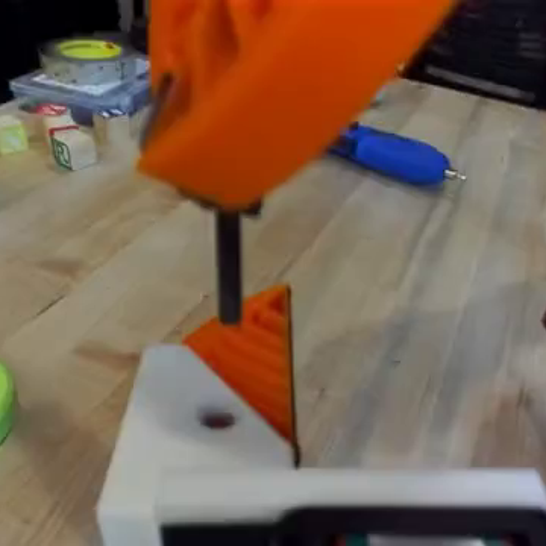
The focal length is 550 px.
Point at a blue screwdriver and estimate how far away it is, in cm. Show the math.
Location: (390, 153)
Opposite edges: (389, 177), (402, 137)
Size in pixels = √((402 - 389)² + (177 - 137)²) = 42 px
Actual size ≈ 4.6 cm
Depth = focal length · actual size / size in pixels = 550 · 4.6 / 42 = 60.2 cm
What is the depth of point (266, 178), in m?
0.08
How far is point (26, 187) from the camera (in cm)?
53.9
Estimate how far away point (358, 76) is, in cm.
7.2
